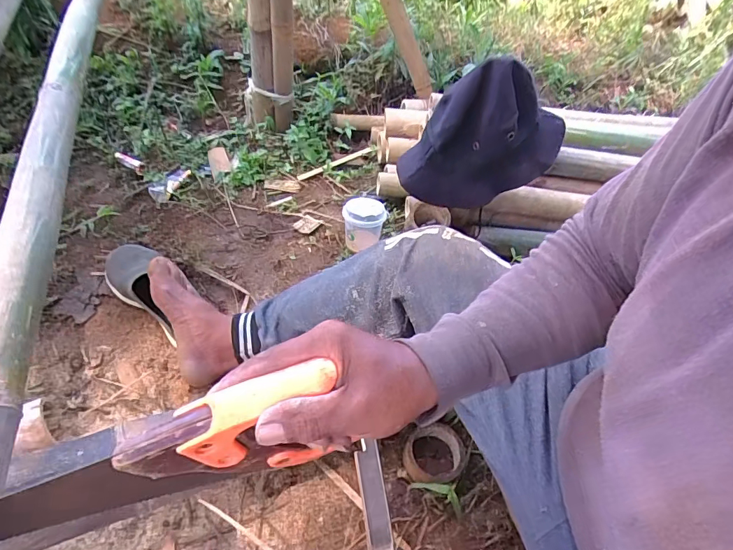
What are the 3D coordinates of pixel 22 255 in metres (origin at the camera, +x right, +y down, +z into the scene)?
(-0.369, -0.021, 0.465)

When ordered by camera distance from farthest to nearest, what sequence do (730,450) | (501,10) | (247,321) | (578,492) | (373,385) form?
(501,10), (247,321), (578,492), (373,385), (730,450)

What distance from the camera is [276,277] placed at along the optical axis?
0.868 meters

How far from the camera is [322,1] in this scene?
1438mm

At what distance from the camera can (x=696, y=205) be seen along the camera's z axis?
22.4 centimetres

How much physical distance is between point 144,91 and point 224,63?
248 millimetres

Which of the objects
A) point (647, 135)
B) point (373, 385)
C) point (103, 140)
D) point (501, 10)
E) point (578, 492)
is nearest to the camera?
point (373, 385)

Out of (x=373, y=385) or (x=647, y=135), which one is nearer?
(x=373, y=385)

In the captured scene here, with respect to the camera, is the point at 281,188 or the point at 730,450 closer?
the point at 730,450

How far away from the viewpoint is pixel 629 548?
9.02 inches

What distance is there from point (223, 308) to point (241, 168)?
0.436 metres

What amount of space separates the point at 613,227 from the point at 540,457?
225 millimetres

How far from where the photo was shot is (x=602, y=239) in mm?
329

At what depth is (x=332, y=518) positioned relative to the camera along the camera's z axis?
1.883 feet

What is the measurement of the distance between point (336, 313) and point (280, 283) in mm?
287

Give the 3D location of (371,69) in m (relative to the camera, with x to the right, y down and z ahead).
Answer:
(0.015, -0.616, 1.298)

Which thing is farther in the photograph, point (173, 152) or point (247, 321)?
point (173, 152)

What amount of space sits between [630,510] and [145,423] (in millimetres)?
465

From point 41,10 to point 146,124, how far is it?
1.799ft

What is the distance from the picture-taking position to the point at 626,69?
1.432 meters

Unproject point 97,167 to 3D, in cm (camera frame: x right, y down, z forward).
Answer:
(-68.4, -27.3, 110.0)

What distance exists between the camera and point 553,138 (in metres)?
0.752

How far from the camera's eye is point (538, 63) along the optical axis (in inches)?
57.87
